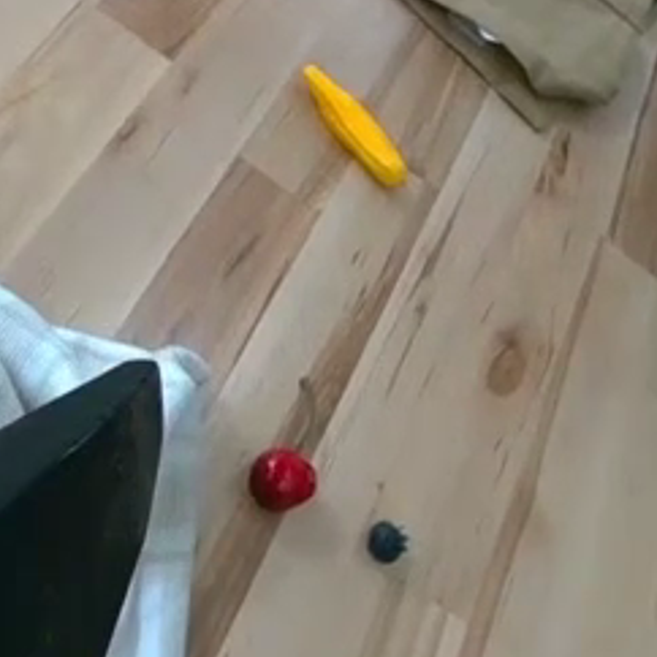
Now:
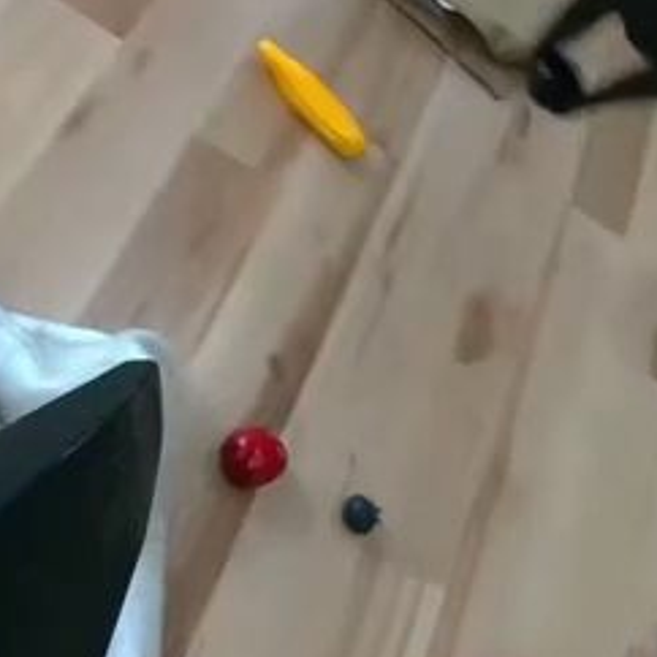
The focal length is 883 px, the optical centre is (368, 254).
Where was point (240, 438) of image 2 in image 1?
[270, 459]
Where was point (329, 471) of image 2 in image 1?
[357, 496]
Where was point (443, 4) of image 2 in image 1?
[486, 36]
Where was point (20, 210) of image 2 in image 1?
[65, 224]
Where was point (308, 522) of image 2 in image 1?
[333, 547]
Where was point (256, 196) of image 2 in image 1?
[295, 220]
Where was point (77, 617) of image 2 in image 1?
on the gripper
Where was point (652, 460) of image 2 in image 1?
out of view
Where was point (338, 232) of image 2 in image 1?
[374, 258]
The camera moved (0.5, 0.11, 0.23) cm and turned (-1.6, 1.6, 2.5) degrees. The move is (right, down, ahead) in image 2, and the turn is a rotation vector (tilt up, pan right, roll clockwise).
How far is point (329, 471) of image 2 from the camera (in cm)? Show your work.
Match in image 1: (357, 496)
Lens distortion: small
Corrected for the turn = (357, 496) rotated by (1.6, -1.6, -2.5) degrees = (342, 471)
Disparity in x = 342 - 329 = 13 px
Pixels from centre = 342 - 368 = -26 px
Depth = (focal length * move right - pixels from centre * move ahead) / disparity = (883 * 0.5 - (-26) * 0.23) / 13 = (441.5 - (-5.98)) / 13 = 447.48 / 13 = 34.4 cm
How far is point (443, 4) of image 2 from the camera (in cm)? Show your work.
Match in image 1: (486, 36)
Lens distortion: small
Corrected for the turn = (486, 36) rotated by (1.6, -1.6, -2.5) degrees = (452, 6)
Disparity in x = 452 - 443 = 9 px, too small to triangulate
Estimated depth ~ 45.6 cm
